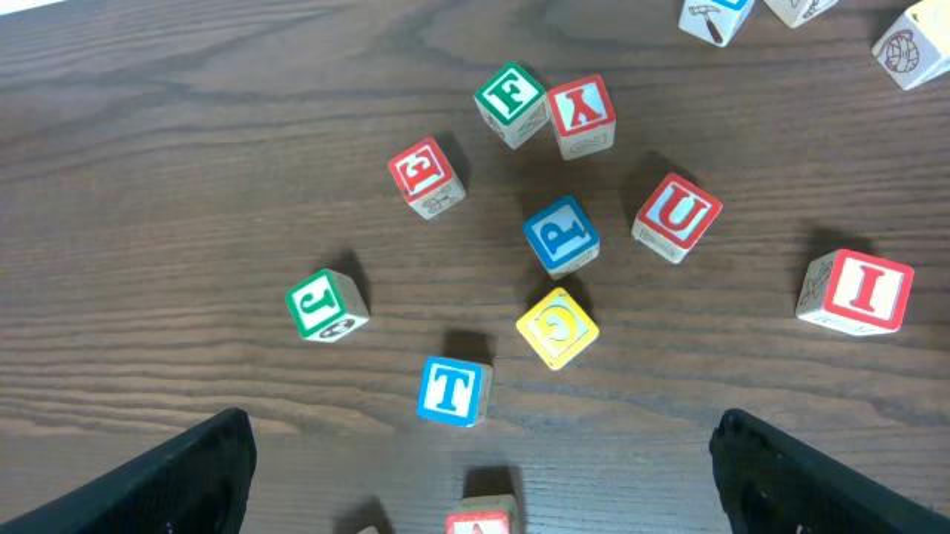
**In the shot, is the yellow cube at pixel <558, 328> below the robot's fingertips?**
No.

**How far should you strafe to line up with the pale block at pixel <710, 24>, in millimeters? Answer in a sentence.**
The left/right gap between the gripper fingers and the pale block at pixel <710, 24> measures 128 millimeters right.

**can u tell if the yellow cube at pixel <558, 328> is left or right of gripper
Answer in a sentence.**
To reach the yellow cube at pixel <558, 328>, the hand has to go right.

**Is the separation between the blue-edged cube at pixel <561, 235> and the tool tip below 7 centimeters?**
No

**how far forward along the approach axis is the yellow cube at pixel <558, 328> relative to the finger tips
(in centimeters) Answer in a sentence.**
The remaining forward travel before the fingers are even with the yellow cube at pixel <558, 328> is 12.6 centimeters.

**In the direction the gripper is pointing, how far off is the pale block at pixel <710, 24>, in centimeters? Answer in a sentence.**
Moving straight along its axis, the tool tip reaches the level of the pale block at pixel <710, 24> after 22.6 centimeters.

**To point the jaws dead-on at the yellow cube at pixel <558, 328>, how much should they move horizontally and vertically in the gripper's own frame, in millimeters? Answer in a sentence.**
The sideways and vertical offset from the gripper's axis to the yellow cube at pixel <558, 328> is 39 millimeters right and 57 millimeters down.

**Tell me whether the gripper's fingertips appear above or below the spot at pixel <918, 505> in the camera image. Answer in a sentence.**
In the camera image, the gripper's fingertips are above the spot at pixel <918, 505>.

